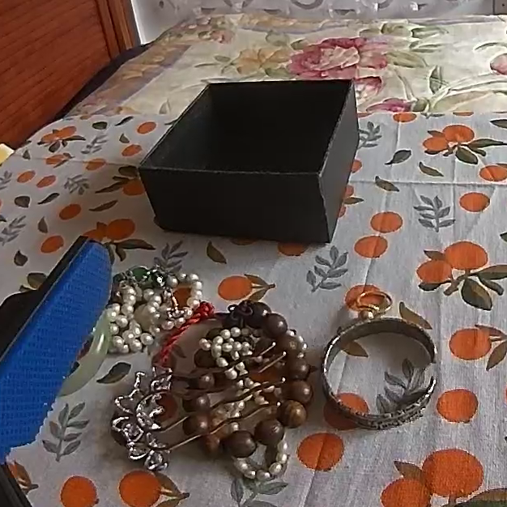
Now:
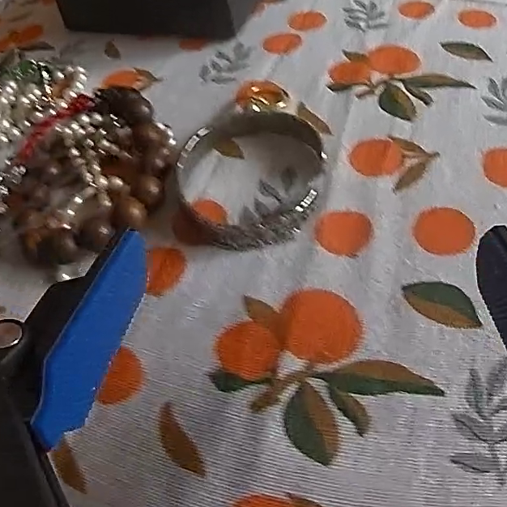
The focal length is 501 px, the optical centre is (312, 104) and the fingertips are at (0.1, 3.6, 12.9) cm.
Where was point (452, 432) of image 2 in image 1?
out of view
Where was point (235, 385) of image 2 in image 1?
out of view
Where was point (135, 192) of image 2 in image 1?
[290, 395]
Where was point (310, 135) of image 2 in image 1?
[418, 333]
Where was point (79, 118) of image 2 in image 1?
[219, 331]
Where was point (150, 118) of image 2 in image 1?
[285, 331]
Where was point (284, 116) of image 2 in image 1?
[394, 321]
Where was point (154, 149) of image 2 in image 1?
[296, 357]
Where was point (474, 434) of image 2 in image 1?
out of view
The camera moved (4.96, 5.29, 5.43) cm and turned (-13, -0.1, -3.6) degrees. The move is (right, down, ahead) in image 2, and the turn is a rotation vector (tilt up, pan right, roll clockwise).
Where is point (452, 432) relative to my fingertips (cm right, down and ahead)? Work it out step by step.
Match in image 1: out of view, so can't triangulate
Estimated depth: about 11.1 cm
Right of the camera: about 3.8 cm
Down from the camera: about 8.9 cm
Offset = (right, down, depth) - fingertips = (3.8, 8.9, 11.1) - (0.1, 3.6, 12.9) = (3.7, 5.3, -1.8) cm
Is that point where the fingertips would close? no
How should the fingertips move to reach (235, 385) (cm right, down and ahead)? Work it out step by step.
Match in image 1: out of view, so can't triangulate
Estimated depth: about 12.8 cm
Right of the camera: about -2.3 cm
Down from the camera: about 8.2 cm
Offset = (right, down, depth) - fingertips = (-2.3, 8.2, 12.8) - (0.1, 3.6, 12.9) = (-2.4, 4.6, -0.1) cm
Is that point where the fingertips would close? no
